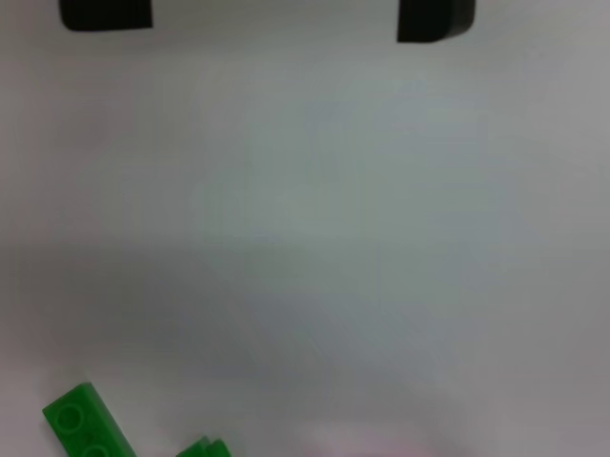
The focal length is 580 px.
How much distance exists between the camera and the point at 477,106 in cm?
22.8

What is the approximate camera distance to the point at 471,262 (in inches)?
8.45

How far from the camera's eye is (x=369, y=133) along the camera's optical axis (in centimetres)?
22.6

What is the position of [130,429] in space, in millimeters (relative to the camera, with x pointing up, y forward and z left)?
(-69, 204, 59)

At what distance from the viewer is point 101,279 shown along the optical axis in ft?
0.708

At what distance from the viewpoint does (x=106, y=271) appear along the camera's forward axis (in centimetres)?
21.6

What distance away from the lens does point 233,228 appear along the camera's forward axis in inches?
8.64

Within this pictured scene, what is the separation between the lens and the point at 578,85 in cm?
22.9

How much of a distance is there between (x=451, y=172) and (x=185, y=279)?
0.108 m

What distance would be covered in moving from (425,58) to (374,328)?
0.109 meters

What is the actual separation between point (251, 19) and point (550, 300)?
15.9cm

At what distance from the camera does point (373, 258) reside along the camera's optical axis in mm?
216

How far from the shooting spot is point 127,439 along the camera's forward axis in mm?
203

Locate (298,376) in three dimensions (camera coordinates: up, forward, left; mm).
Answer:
(-51, 207, 0)

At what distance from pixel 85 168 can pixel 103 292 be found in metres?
0.049

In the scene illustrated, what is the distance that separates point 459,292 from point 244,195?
88 mm

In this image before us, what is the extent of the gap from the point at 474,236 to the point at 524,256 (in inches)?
0.76

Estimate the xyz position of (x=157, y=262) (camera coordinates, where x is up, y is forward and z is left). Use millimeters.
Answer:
(-11, 217, 53)
